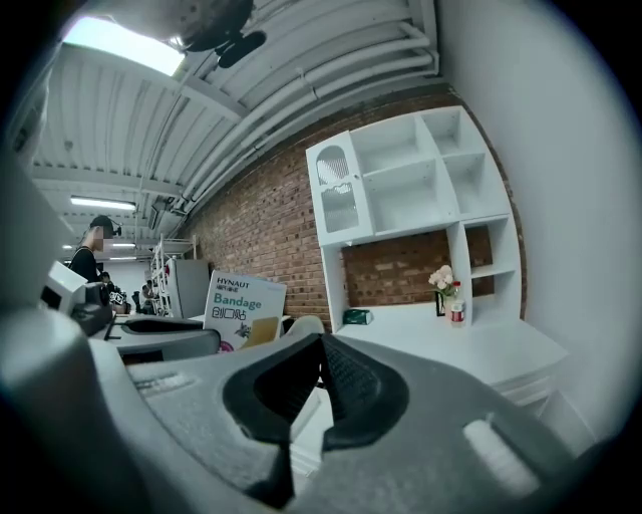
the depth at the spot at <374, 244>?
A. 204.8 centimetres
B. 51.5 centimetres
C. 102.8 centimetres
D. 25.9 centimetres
C. 102.8 centimetres
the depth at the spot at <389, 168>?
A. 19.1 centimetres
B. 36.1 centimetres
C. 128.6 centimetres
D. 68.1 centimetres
D. 68.1 centimetres
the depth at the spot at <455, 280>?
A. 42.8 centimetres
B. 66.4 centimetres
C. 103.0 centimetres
B. 66.4 centimetres
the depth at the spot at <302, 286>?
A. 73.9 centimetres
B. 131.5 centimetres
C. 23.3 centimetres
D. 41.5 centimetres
B. 131.5 centimetres
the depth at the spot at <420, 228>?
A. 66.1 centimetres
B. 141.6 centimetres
A. 66.1 centimetres
